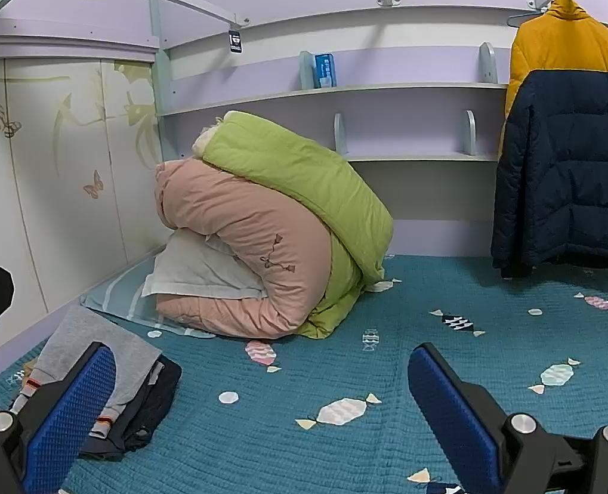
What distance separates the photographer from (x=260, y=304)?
0.871 meters

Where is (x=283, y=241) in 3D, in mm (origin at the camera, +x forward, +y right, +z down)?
(846, -46, -13)

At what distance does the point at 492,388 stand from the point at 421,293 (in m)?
0.444

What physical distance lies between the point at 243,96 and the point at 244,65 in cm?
12.0

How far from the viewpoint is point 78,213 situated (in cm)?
100.2

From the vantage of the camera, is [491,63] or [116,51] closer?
[491,63]

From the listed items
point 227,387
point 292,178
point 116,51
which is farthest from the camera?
point 116,51

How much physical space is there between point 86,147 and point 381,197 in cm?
103.1

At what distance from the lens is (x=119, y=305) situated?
1.005 meters

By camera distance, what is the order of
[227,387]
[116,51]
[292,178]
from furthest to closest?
[116,51] > [292,178] > [227,387]

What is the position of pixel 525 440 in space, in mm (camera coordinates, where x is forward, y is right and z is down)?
(60, 48, 40)

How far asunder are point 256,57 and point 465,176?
872 millimetres

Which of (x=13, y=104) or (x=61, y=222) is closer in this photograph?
(x=13, y=104)

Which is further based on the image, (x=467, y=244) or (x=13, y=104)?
(x=467, y=244)

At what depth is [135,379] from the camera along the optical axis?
59.7cm

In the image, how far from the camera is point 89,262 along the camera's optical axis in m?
1.049

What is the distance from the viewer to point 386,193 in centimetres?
130.4

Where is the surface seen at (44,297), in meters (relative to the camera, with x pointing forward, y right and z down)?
(0.876, -0.746, 0.149)

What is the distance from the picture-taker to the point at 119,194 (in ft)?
3.844

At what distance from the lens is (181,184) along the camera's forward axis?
91.9cm

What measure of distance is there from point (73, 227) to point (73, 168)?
18.5 cm

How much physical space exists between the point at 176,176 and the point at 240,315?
403mm

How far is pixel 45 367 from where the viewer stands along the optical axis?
52.9 centimetres
